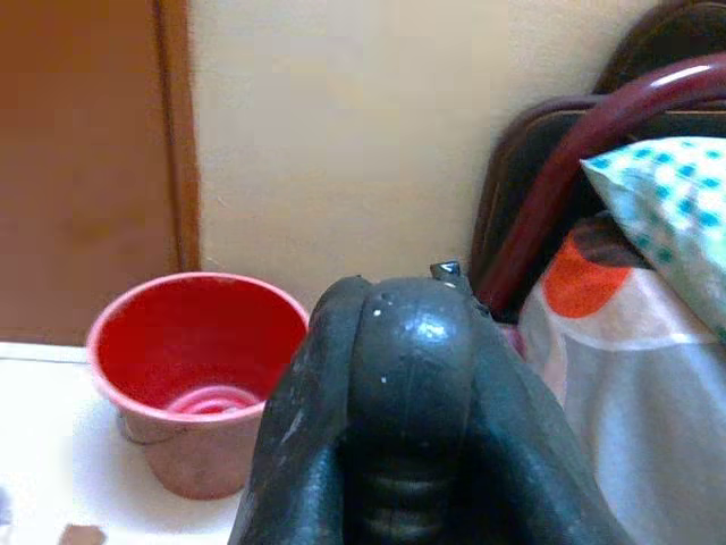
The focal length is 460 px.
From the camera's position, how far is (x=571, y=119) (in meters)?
0.56

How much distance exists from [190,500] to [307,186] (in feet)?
1.70

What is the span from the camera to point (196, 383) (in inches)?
31.71

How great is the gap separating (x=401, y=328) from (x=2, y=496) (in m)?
0.87

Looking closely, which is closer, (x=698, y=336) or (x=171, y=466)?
(x=698, y=336)

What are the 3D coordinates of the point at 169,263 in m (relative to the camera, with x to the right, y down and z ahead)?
(-0.324, -0.005, 0.761)

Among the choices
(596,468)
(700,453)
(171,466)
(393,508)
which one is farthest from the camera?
(171,466)

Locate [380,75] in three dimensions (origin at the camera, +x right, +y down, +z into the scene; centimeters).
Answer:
(2.1, -24.0, 57.0)

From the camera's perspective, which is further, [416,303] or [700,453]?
[700,453]

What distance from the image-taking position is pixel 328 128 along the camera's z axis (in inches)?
24.17

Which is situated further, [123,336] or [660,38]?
[123,336]

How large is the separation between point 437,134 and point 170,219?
0.42 meters

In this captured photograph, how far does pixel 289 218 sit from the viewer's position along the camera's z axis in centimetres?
70.5

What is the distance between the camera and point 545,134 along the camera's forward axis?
56.9 centimetres

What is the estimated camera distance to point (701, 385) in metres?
0.38

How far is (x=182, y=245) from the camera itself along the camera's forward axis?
29.04 inches

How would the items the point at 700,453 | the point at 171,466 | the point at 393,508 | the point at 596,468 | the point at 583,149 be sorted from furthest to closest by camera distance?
the point at 171,466, the point at 583,149, the point at 596,468, the point at 700,453, the point at 393,508

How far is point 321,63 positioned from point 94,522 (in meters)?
0.72

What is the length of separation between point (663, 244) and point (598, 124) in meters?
0.15

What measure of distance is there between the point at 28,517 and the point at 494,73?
0.89 m

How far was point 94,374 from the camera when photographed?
0.57 metres

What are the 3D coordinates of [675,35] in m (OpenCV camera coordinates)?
(0.367, -0.272, 0.537)

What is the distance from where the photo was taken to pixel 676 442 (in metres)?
0.38
